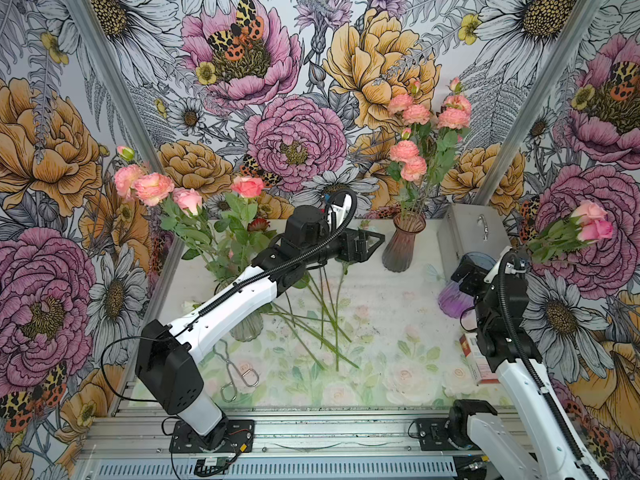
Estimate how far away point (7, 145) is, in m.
0.56
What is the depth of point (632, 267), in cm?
64.4
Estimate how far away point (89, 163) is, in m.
0.77
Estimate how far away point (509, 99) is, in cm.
90.9
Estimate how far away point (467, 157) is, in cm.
105.8
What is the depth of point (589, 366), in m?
0.74
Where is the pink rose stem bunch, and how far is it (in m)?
(180, 208), 0.665 m
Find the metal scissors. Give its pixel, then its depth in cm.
(228, 393), 82.5 cm
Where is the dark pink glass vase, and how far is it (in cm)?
(395, 255), 102.6 cm
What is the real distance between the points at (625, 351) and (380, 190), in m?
0.79
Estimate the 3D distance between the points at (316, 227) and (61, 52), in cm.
70.9
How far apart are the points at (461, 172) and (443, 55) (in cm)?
41.7
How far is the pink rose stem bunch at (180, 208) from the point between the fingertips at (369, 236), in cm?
43.1
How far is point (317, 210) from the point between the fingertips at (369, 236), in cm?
18.7
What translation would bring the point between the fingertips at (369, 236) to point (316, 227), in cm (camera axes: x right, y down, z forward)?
-12.6, -1.1, -14.5
